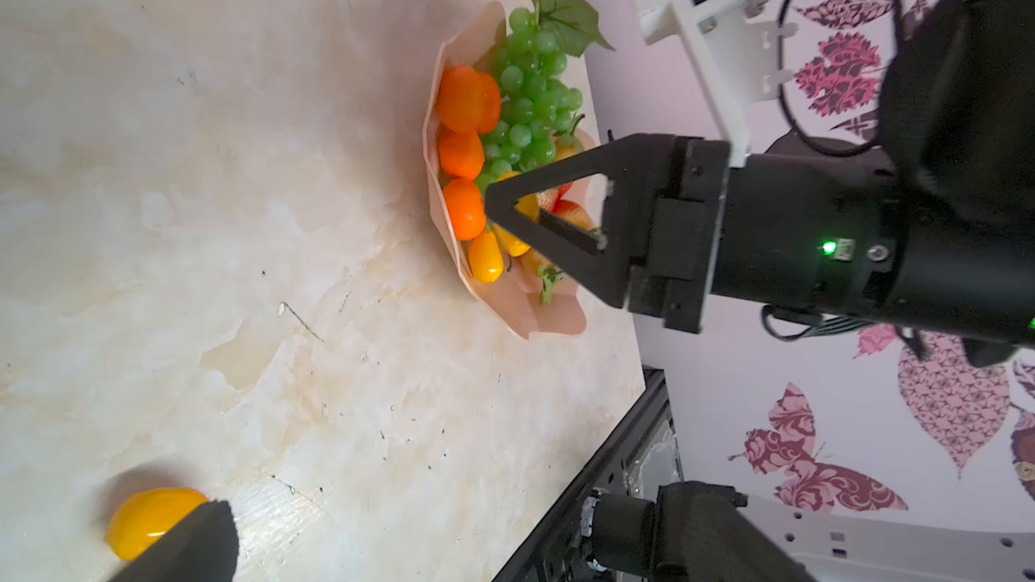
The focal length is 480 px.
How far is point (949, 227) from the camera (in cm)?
15.8
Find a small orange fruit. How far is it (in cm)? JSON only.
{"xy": [461, 191], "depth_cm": 35.2}
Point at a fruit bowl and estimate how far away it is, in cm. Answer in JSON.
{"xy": [509, 296], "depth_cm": 39.5}
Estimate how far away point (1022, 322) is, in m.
0.153
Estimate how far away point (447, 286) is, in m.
0.380
